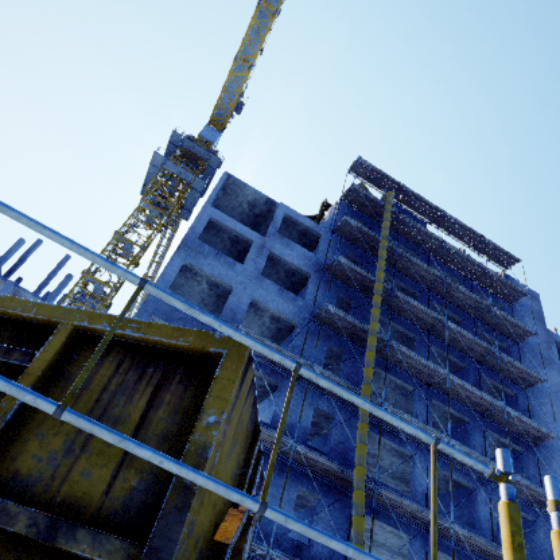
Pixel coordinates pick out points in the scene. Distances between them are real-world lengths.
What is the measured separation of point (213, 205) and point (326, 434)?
1679cm

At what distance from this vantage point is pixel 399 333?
28631mm

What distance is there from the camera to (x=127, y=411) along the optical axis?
194 cm

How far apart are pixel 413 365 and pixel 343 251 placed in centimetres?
881

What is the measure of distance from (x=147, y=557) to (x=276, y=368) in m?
19.6

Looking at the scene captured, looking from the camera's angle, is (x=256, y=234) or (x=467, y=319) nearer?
(x=256, y=234)

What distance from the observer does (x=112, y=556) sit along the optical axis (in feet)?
4.77

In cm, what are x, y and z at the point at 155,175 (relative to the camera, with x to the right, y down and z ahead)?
(-1181, -975, 4044)

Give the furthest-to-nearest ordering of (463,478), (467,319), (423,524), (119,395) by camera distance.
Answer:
(467,319)
(463,478)
(423,524)
(119,395)

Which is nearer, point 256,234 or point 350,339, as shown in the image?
point 350,339

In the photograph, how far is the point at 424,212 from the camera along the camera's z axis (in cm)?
3617

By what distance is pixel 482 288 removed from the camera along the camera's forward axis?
35096 mm

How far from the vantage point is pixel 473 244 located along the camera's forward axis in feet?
122

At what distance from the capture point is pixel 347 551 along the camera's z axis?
1229 mm

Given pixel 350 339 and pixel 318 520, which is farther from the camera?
pixel 350 339

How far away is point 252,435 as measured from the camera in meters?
2.55

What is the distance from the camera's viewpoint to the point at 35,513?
5.11 ft

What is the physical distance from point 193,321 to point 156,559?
19.1 metres

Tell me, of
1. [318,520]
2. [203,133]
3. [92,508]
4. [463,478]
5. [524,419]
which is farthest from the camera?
[203,133]

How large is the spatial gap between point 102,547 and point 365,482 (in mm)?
18230

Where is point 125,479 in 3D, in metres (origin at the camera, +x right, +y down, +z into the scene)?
(-0.65, 0.84, 1.71)

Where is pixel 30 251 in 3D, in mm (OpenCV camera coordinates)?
(-31920, -3654, 52821)

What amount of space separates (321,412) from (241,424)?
19.9 metres
